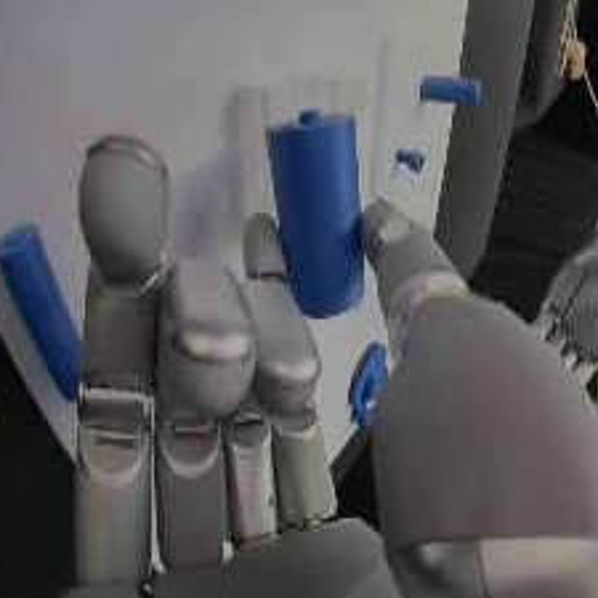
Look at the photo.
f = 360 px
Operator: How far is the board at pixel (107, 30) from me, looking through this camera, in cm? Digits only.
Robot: 9.8
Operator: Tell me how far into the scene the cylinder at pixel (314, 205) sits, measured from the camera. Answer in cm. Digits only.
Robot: 12.3
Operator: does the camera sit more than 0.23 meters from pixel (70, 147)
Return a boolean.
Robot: false
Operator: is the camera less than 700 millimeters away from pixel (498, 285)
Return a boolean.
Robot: false
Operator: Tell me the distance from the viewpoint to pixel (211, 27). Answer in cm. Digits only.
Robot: 12.5
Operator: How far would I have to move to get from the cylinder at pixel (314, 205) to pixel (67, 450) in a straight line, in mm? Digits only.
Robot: 132
